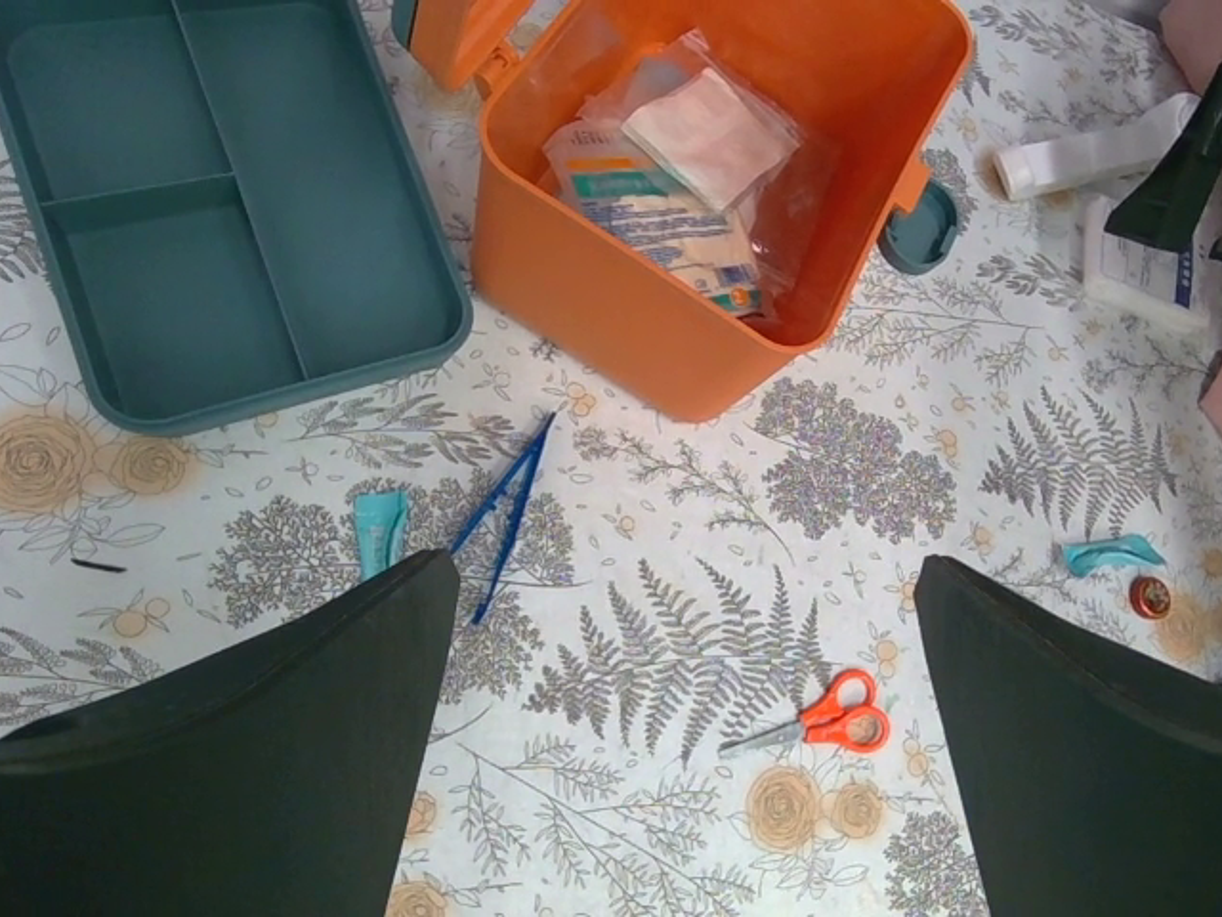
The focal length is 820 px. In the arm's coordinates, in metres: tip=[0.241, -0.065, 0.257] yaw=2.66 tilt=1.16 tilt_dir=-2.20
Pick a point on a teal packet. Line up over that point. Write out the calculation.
Teal packet: pixel (379, 507)
Spot straight below the gripper: (522, 642)
Gap right in the picture ≈ -0.068 m
Gap up in the picture ≈ 0.059 m
Picture right, in the arm's axes = (cos(yaw), sin(yaw)) = (cos(2.66), sin(2.66)) = (-0.886, 0.463)
Picture up, in the arm's axes = (-sin(yaw), cos(yaw)) = (-0.463, -0.886)
Move = gap right · picture right + gap up · picture up = -0.068 · (-0.886, 0.463) + 0.059 · (-0.463, -0.886) = (0.033, -0.084) m
New position = tip + move = (0.241, -0.065) + (0.033, -0.084) = (0.274, -0.149) m
Distance to move = √(0.033² + (-0.084)²) = 0.090 m
Lined up before the move (within 0.02 m)? 0.090 ≥ 0.02, so no
